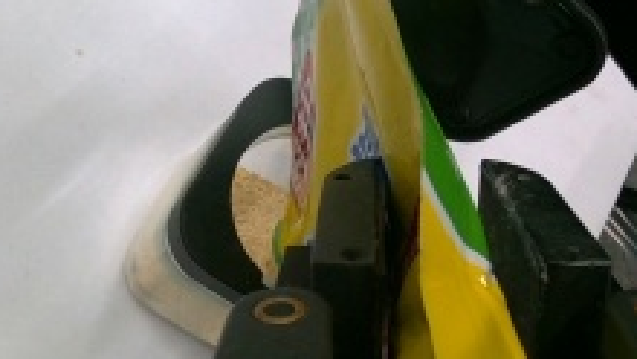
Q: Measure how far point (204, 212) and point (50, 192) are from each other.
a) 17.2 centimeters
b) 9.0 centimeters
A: b) 9.0 centimeters
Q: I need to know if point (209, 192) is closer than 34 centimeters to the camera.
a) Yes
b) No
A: a) Yes
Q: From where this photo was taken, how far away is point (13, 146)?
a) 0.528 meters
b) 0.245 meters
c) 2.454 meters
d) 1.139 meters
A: b) 0.245 meters
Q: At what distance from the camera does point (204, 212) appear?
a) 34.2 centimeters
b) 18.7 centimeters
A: b) 18.7 centimeters
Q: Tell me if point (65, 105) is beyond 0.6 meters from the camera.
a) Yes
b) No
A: b) No
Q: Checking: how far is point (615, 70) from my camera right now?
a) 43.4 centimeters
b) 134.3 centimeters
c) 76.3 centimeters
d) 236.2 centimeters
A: a) 43.4 centimeters
